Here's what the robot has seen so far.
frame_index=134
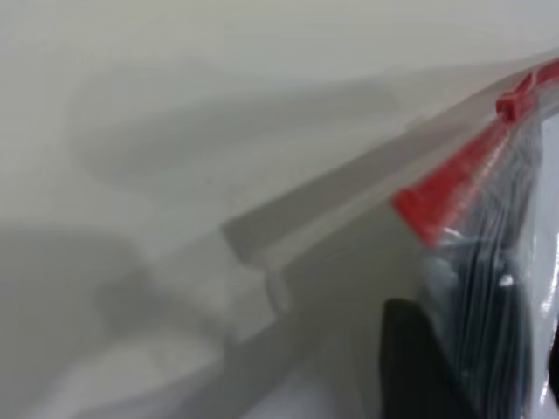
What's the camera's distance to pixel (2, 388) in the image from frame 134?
It's 10.2 cm away.
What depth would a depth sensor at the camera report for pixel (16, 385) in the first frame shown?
Pixel (16, 385) in the first frame shown sits about 10.4 cm away.
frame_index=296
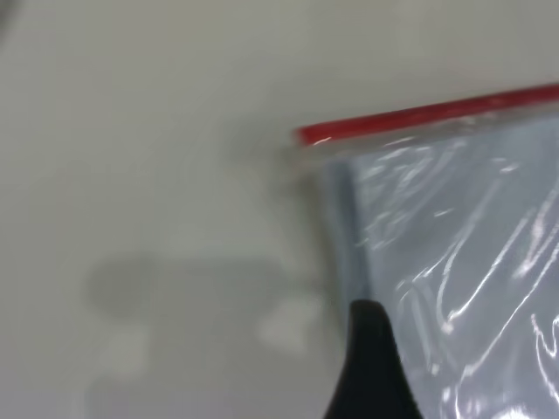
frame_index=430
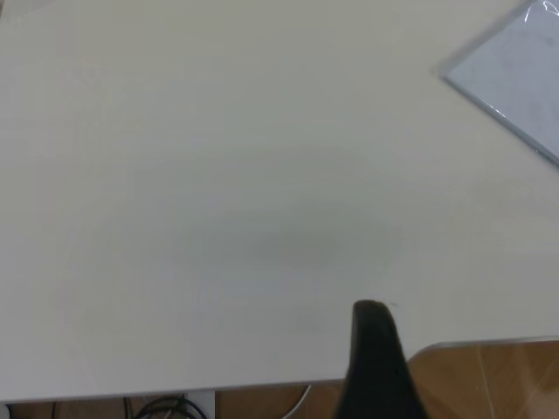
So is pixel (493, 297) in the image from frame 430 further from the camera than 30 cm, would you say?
yes
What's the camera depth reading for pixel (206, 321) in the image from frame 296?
26.4 cm, roughly.
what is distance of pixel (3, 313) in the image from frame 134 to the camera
It's about 10.4 cm away.
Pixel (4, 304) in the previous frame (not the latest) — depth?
Roughly 25.1 cm.
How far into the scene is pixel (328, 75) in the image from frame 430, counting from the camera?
Maybe 57.0 cm.
